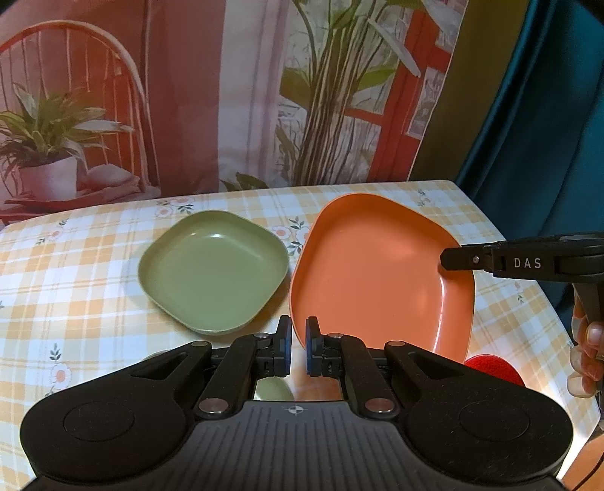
* **the tablecloth located at (76, 272) distance from lens (cm):** 27.8
* **the surface at (480, 185) z distance from camera (cm):** 57.9
* **the surface at (528, 262) depth (from camera) (cm):** 12.4
* **straight-line distance the tablecloth located at (76, 272) to the surface at (179, 368) (cm):** 32.0
